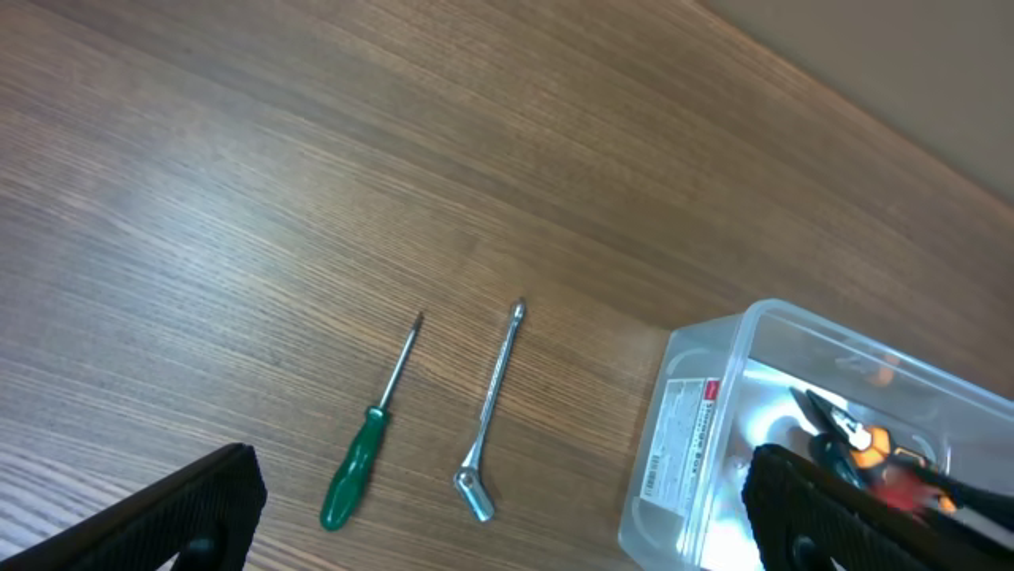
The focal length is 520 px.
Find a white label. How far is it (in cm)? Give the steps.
Position in the image: (667, 486)
Edges: (663, 507), (693, 380)
Size in pixels = √((693 − 663)² + (507 − 380)²) = 130 px
Real size ≈ 7.8 cm
Depth = focal length × real size ÷ size in pixels = 520 × 7.8 ÷ 130 = 31.2 cm
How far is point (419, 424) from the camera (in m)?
0.331
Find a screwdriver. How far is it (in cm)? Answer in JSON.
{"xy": [346, 490], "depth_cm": 30.4}
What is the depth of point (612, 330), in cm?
37.7
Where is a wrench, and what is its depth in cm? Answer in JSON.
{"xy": [466, 476], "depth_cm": 32.6}
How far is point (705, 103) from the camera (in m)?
0.432
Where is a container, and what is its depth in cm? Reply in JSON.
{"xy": [702, 468], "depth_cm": 27.8}
